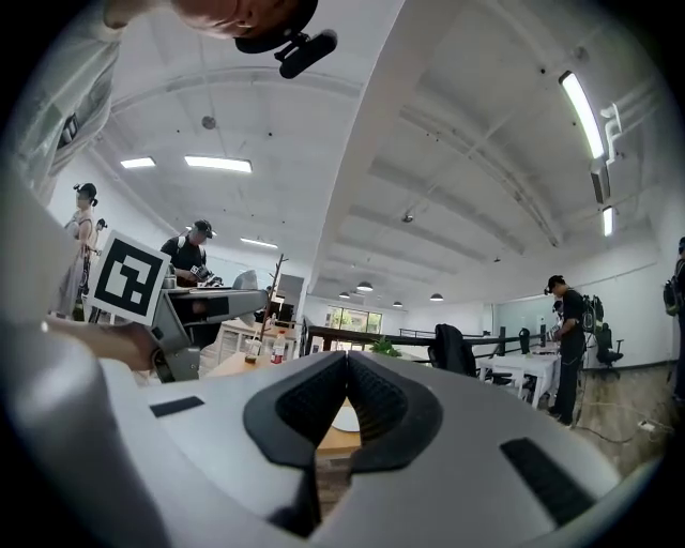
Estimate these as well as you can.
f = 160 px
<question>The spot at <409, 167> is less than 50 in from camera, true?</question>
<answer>no</answer>
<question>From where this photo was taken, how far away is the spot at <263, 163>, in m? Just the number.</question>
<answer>2.675</answer>
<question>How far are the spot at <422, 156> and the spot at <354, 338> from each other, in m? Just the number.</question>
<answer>2.772</answer>
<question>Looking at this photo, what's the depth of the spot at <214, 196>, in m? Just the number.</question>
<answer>3.692</answer>
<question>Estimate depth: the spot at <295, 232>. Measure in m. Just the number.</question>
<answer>5.237</answer>
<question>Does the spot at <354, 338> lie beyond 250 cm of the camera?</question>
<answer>no</answer>
